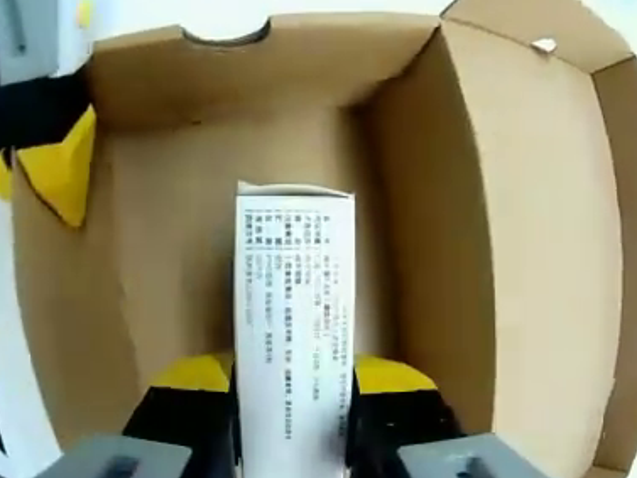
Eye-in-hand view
<question>Between the small white carton @ (291, 375) and the open shoe box @ (524, 205), which is further from where the shot was taken?</question>
<answer>open shoe box</answer>
<question>Need to know if point (16, 4) is further from the camera than point (568, 235).</question>
<answer>No</answer>
<question>Which is further into the scene, point (484, 92) or point (14, 181)?</question>
<answer>point (484, 92)</answer>
<question>What is the true 3D distance from the open shoe box @ (524, 205) to the small white carton @ (291, 375) in inches?</question>
<answer>4.0</answer>
<question>Which is more close to camera, point (88, 132) or point (274, 467)?</question>
<answer>point (274, 467)</answer>
<question>what is distance of point (255, 445) to the camera
In inches, please.</question>
<answer>3.1</answer>
